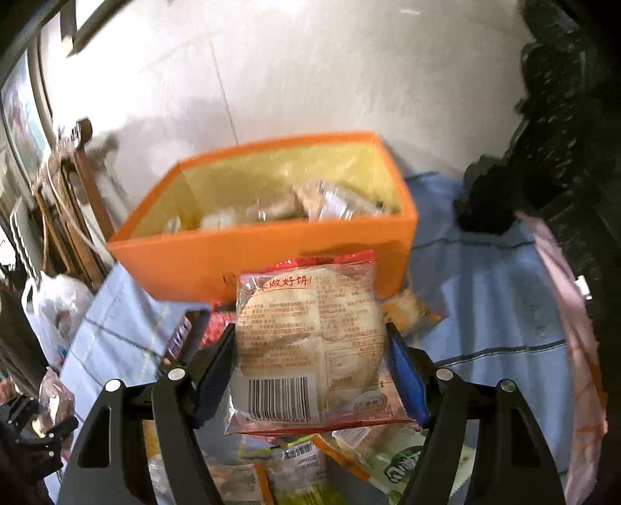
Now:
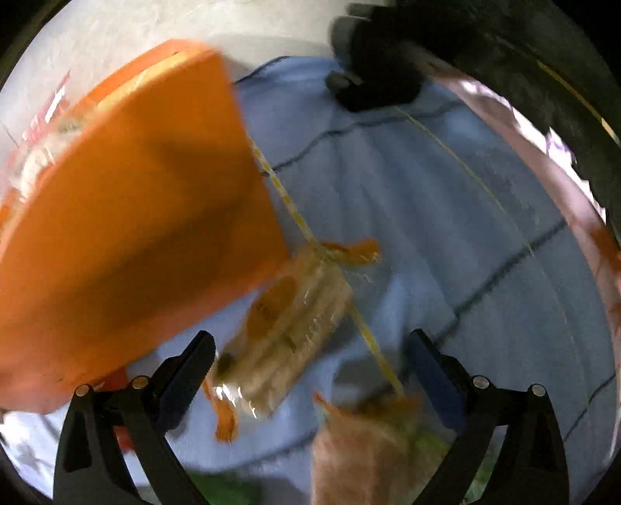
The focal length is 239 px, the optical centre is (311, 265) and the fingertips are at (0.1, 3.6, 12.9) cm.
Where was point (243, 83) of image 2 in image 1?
[408, 182]
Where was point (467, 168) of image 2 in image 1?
[512, 288]
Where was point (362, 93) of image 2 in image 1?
[471, 221]
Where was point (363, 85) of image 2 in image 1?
[472, 216]
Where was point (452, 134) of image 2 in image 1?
[515, 263]
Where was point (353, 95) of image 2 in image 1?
[465, 220]
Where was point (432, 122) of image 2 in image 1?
[506, 252]
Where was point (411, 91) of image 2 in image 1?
[502, 228]
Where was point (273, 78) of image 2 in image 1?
[425, 185]
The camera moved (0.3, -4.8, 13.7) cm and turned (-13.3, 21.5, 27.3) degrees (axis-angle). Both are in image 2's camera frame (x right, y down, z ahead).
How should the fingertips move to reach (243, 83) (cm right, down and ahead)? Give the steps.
Match in image 1: (408, 182)
Lens distortion: too large to triangulate
Estimated depth ~ 20.5 cm
Right of the camera ~ -7.7 cm
Down from the camera ~ -20.6 cm
Offset = (right, down, depth) - fingertips = (-7.7, -20.6, 20.5) - (0.1, 3.6, 12.9) = (-7.8, -24.2, 7.6) cm
Would the fingertips close on that exact spot? no
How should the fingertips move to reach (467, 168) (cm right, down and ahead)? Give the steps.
Match in image 1: (512, 288)
Lens distortion: too large to triangulate
Estimated depth ~ 15.9 cm
Right of the camera ~ 13.2 cm
Down from the camera ~ -8.2 cm
Offset = (right, down, depth) - fingertips = (13.2, -8.2, 15.9) - (0.1, 3.6, 12.9) = (13.1, -11.8, 3.0) cm
Would the fingertips close on that exact spot? no
